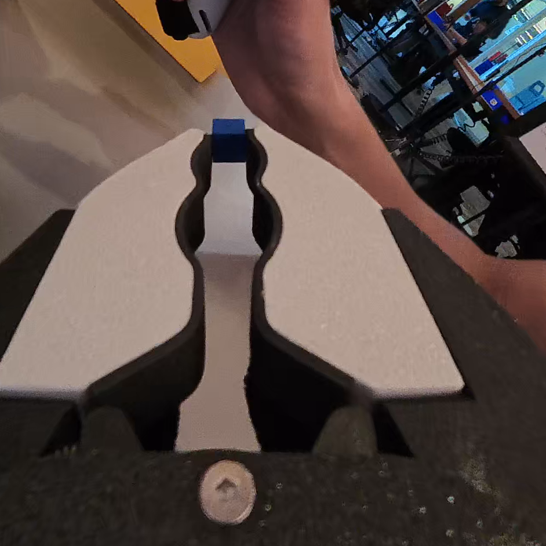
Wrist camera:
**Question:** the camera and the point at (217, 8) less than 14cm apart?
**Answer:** No.

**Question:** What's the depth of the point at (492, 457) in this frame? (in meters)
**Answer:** Approximately 0.064m.

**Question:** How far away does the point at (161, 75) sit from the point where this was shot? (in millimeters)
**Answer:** Approximately 372mm.

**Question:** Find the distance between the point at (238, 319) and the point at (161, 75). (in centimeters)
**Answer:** Approximately 22.1cm.

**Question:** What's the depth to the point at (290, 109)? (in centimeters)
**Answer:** Approximately 28.1cm.

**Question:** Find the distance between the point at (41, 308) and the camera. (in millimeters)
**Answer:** Approximately 74mm.

